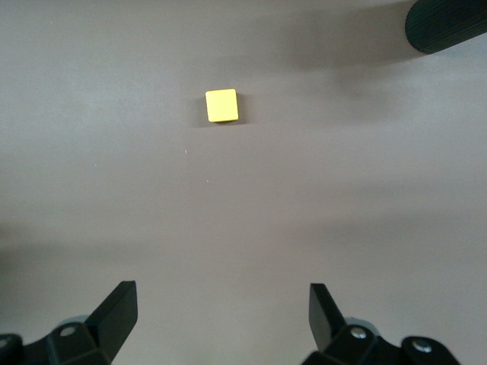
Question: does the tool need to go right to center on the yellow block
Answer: no

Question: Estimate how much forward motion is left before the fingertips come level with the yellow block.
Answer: 34.4 centimetres

